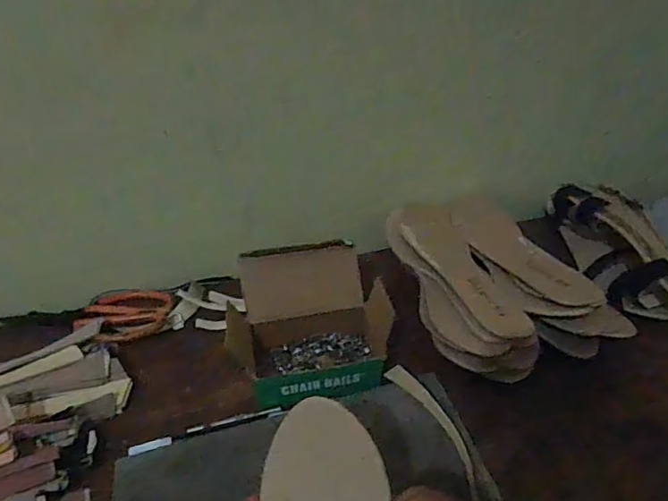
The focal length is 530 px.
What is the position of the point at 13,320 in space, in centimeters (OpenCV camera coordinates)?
(-36.2, 7.9, 59.1)

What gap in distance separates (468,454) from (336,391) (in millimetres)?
127

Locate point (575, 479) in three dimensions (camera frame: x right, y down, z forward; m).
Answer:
(0.200, 0.189, 0.443)

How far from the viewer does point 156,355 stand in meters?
0.55

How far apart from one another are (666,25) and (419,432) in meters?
0.71

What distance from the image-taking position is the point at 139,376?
0.53m

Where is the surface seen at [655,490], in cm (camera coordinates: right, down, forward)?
(25.8, 19.3, 43.2)

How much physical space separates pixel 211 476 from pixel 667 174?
0.85 m

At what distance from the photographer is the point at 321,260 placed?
54.0cm

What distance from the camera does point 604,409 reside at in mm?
498

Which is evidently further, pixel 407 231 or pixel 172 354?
pixel 407 231

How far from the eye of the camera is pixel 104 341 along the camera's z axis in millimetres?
533

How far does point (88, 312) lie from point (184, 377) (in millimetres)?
156

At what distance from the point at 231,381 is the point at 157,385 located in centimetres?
7.3

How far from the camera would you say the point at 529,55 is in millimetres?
712

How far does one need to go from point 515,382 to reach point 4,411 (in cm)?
45.0

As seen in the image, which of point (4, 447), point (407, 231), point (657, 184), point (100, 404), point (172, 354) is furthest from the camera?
point (657, 184)

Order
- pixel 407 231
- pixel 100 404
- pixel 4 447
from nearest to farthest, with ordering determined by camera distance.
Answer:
pixel 4 447 → pixel 100 404 → pixel 407 231

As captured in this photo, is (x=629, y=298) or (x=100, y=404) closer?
(x=100, y=404)

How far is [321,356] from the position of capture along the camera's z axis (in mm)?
531

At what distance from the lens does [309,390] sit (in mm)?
494

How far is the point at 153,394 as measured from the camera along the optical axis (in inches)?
20.06

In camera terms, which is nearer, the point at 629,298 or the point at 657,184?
the point at 629,298
